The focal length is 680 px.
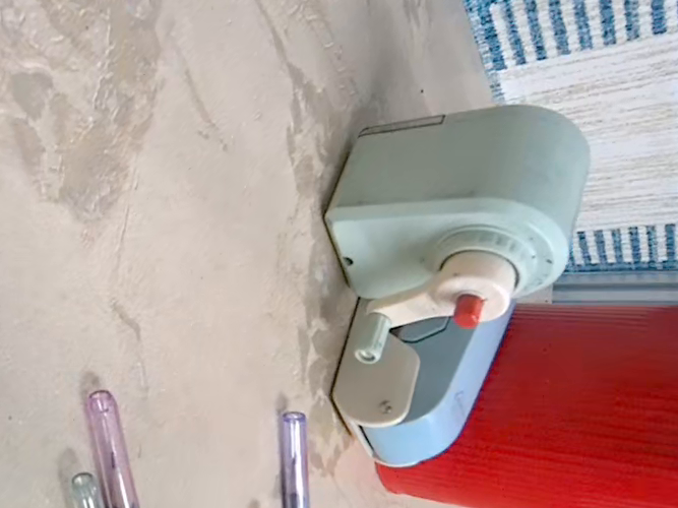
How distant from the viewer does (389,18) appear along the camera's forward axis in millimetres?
410

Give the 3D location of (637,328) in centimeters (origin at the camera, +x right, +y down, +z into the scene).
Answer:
(12.1, 3.5, 37.5)

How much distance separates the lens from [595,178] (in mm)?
765

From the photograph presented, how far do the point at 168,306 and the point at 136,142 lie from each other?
0.050 meters

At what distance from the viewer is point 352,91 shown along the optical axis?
0.364 meters

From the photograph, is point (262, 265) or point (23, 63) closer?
point (23, 63)

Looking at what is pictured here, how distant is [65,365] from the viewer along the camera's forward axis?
6.90 inches

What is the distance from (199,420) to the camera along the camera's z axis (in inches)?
9.32

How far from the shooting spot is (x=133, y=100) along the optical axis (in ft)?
0.689

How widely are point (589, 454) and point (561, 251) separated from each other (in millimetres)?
95

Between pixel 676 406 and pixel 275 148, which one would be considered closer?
pixel 275 148

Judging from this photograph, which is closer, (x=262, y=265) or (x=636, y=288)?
(x=262, y=265)

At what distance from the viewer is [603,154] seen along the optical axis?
73.4 cm

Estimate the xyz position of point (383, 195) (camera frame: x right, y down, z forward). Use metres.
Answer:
(0.014, -0.022, 0.323)

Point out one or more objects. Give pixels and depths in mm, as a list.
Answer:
- pale green sharpener (460,196): 309 mm

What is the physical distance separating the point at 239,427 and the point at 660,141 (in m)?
0.548

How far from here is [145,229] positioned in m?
0.213

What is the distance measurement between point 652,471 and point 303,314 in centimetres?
15.3
